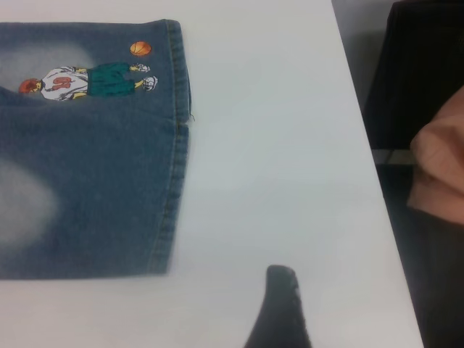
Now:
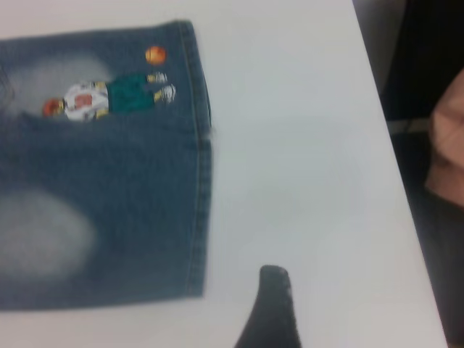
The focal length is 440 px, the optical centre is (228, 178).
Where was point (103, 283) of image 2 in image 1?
[60, 255]
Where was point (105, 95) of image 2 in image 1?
[85, 79]
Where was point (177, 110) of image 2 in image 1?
[157, 97]
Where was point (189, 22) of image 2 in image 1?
[177, 22]
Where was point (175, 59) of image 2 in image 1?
[159, 53]
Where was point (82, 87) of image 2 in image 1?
[62, 71]
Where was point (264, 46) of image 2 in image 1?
[247, 49]
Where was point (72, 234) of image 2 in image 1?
[34, 205]
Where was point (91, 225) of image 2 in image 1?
[55, 197]
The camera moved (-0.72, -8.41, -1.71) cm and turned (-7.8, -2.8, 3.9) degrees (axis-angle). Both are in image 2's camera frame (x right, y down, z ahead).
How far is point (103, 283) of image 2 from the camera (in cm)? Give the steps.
Same point in image 1: (60, 255)
Lens distortion: small
With the camera's turn undone = (60, 255) rotated by (7.8, 2.8, -3.9) degrees = (90, 204)
Parallax in y = 204 − 283 = -79 px
Pixels from centre = 204 − 178 = 26 px
Depth = (focal length × move down − pixels from centre × move ahead) ÷ parallax = (440 × (-8.41) − 26 × (-1.71)) ÷ (-79) = (-3700.4 − (-44.46)) ÷ (-79) = -3655.94 ÷ (-79) = 46.3 cm
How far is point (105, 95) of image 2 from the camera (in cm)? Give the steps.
Same point in image 1: (85, 79)
Lens distortion: small
With the camera's turn undone = (85, 79) rotated by (7.8, 2.8, -3.9) degrees = (95, 25)
Parallax in y = 25 − 95 = -70 px
Pixels from centre = 25 − 178 = -153 px
Depth = (focal length × move down − pixels from centre × move ahead) ÷ parallax = (440 × (-8.41) − (-153) × (-1.71)) ÷ (-70) = (-3700.4 − 261.63) ÷ (-70) = -3962.03 ÷ (-70) = 56.6 cm
